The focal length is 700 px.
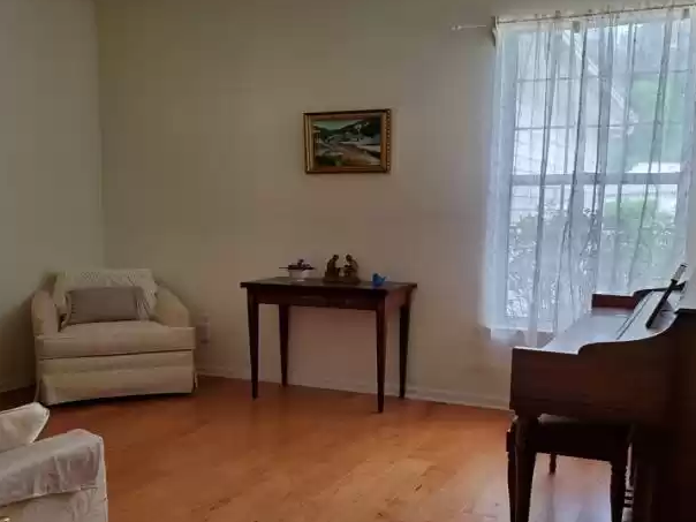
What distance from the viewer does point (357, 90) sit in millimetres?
4142

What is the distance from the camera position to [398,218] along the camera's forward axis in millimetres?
4116

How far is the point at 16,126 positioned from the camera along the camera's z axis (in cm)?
435

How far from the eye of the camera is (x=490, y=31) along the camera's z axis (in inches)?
150

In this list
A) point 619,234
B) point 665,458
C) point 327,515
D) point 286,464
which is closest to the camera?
point 665,458

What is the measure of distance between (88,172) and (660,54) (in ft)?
12.0

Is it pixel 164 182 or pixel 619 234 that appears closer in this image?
pixel 619 234

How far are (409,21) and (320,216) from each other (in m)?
1.25

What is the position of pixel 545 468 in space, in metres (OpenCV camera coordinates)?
(0.86, 0.90, 3.00)

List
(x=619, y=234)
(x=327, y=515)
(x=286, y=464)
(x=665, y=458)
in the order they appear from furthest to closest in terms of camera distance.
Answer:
(x=619, y=234), (x=286, y=464), (x=327, y=515), (x=665, y=458)

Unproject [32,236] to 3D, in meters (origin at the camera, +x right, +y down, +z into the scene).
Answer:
(-2.03, -0.16, 4.48)

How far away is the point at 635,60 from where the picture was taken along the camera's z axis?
3.46 metres

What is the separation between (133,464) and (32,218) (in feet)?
7.06

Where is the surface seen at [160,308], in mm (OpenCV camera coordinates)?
(-1207, 305, 4483)

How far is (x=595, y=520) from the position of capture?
2495 mm

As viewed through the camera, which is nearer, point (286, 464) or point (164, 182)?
point (286, 464)

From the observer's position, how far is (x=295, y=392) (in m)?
4.27

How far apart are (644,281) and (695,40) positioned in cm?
119

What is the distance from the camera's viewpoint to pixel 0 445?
5.87ft

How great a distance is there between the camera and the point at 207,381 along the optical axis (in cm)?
451

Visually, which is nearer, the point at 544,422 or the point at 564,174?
the point at 544,422

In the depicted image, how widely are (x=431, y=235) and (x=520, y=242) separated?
0.52 meters

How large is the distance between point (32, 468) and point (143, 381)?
7.89 feet
